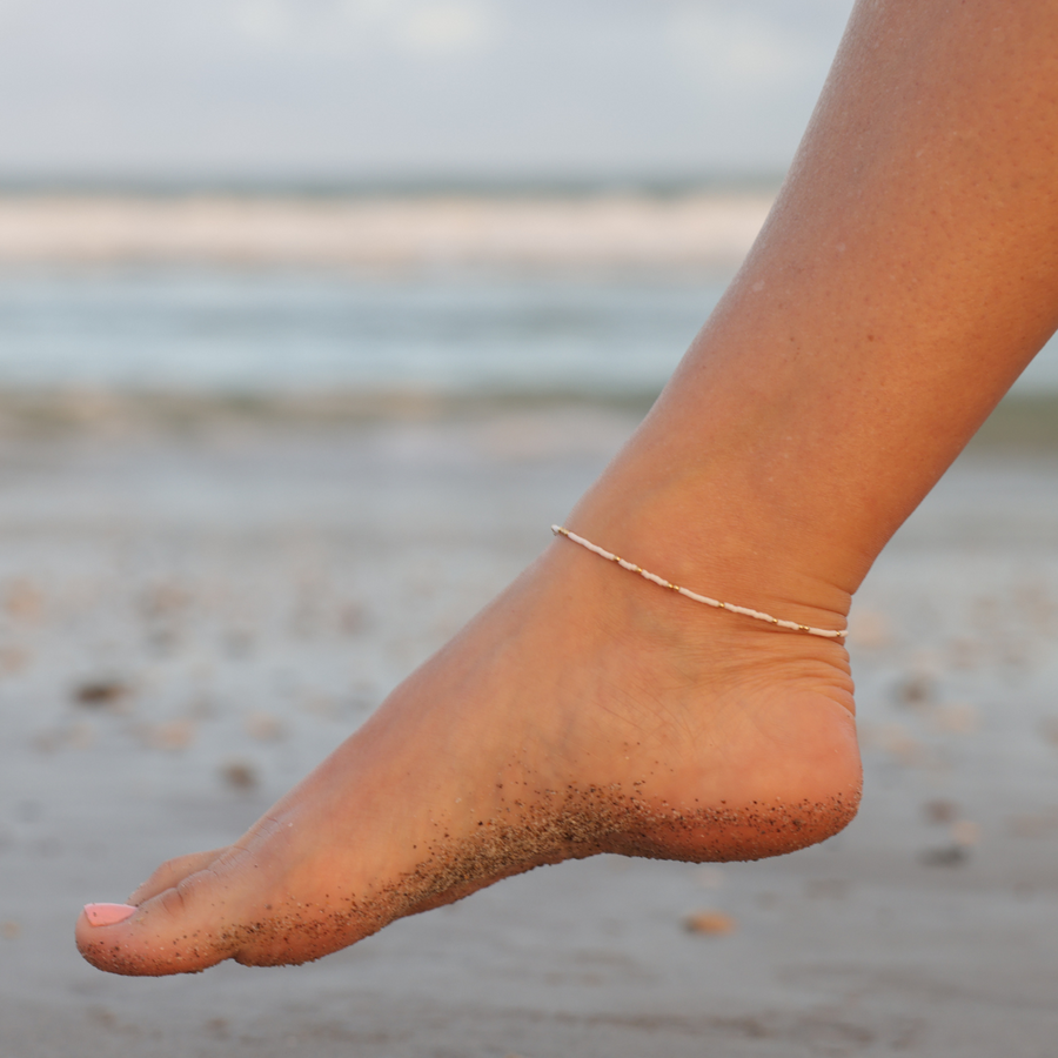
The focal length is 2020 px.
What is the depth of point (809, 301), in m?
0.541
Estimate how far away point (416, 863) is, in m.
0.604
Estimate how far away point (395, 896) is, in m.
0.608
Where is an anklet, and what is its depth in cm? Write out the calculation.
Pixel: (692, 594)
Endpoints: (551, 530), (841, 638)
Apparent size = sqrt((841 - 551)^2 + (638 - 530)^2) = 309 px
True size: about 9.0 cm
Depth = focal length * true size / apparent size = 2020 * 9.0 / 309 = 58.8 cm
